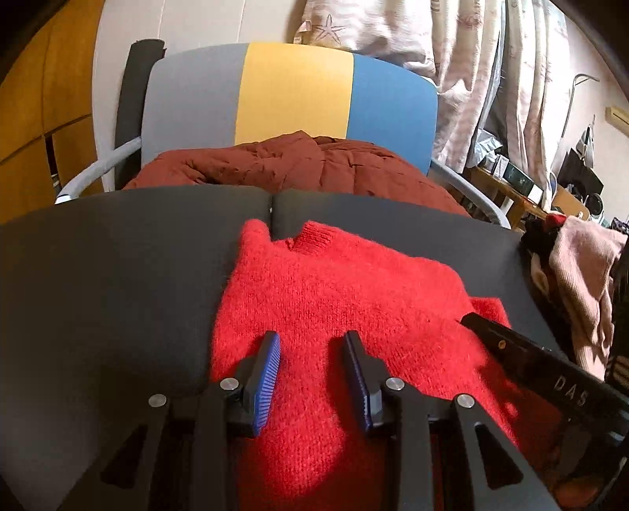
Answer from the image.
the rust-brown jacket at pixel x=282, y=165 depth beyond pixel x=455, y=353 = 368 mm
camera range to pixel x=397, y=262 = 185 mm
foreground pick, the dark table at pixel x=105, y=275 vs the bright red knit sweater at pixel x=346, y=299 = the bright red knit sweater
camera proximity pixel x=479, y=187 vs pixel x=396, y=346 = pixel x=396, y=346
